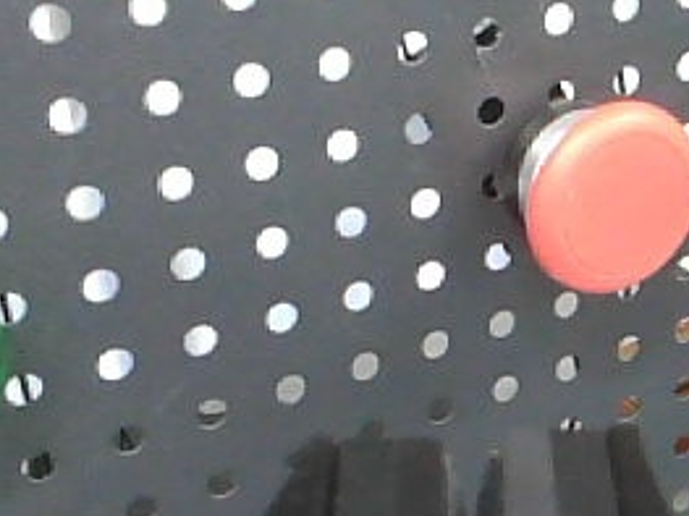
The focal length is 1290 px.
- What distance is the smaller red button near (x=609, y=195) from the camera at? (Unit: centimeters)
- 24.1 cm
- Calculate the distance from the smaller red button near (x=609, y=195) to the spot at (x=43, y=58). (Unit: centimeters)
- 10.4 cm
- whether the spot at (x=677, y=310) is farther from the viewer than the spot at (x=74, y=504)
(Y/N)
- Y
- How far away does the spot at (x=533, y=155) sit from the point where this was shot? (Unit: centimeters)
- 24.3 cm
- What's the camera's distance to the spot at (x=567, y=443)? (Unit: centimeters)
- 10.5 cm
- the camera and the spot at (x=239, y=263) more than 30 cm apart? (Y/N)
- N
